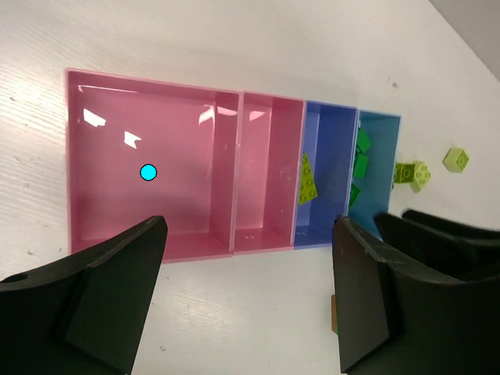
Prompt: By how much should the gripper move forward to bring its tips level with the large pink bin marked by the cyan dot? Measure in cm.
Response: 15 centimeters

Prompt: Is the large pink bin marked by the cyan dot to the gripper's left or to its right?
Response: left

